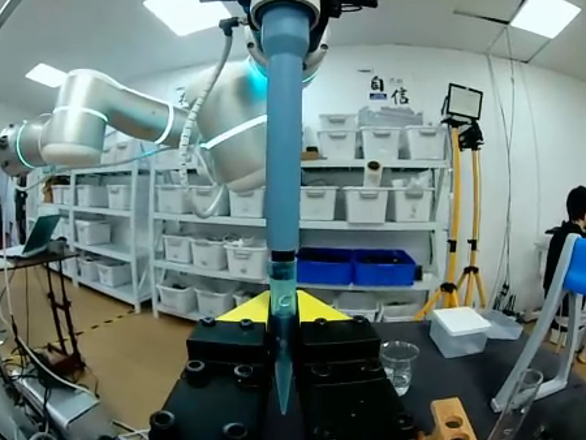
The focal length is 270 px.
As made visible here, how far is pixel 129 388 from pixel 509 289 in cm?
309.4

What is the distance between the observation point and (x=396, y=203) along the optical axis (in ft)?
5.64

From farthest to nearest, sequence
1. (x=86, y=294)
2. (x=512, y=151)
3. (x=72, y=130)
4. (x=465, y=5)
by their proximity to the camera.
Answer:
(x=86, y=294) → (x=512, y=151) → (x=465, y=5) → (x=72, y=130)

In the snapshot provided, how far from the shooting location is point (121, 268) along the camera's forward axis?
251.8 cm

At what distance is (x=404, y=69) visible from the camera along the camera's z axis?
2.14 meters

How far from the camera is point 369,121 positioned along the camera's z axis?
2.23 metres

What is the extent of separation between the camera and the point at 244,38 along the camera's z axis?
217.9 cm

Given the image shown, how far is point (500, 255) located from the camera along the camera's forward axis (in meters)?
2.00

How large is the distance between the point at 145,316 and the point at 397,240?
235.4cm

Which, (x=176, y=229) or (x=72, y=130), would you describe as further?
(x=176, y=229)

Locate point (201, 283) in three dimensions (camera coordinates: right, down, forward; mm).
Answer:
(-840, 596, 2401)

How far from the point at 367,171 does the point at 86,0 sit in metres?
2.63

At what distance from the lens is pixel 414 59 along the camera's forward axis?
211.1cm

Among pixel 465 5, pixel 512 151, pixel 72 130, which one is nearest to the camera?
pixel 72 130

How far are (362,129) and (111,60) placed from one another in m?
2.89

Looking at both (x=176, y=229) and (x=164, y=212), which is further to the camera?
(x=176, y=229)

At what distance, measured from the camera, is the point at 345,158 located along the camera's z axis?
74.14 inches

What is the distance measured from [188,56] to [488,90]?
3.18 m

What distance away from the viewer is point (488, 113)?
1.98 meters

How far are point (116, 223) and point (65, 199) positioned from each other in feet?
2.69

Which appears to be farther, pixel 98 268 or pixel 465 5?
pixel 98 268

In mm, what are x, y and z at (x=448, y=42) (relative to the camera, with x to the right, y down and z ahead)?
(1525, -1652, 1910)

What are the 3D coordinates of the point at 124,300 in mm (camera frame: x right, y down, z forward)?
(-1660, 840, 2287)
